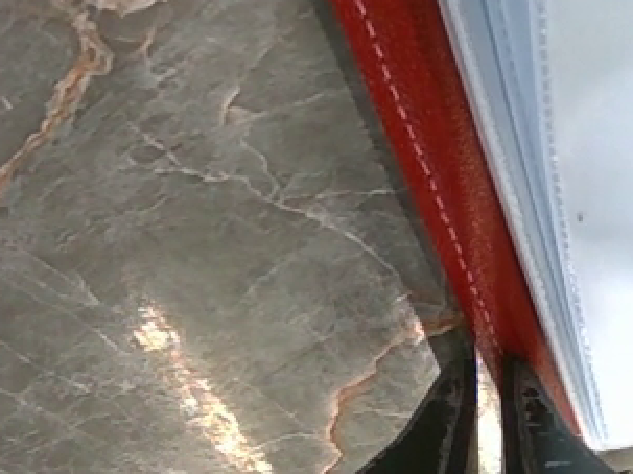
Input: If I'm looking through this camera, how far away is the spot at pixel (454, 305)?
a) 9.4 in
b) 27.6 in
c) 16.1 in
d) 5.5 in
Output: d
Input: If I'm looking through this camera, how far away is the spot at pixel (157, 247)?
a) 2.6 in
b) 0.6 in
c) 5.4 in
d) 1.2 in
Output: c
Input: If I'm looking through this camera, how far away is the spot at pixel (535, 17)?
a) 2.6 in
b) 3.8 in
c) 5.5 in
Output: b
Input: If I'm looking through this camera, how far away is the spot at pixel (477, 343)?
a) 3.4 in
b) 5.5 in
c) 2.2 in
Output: b
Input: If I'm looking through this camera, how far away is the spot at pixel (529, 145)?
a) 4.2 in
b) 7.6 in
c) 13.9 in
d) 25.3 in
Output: a
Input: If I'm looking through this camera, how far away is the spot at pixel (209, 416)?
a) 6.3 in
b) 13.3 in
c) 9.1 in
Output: a
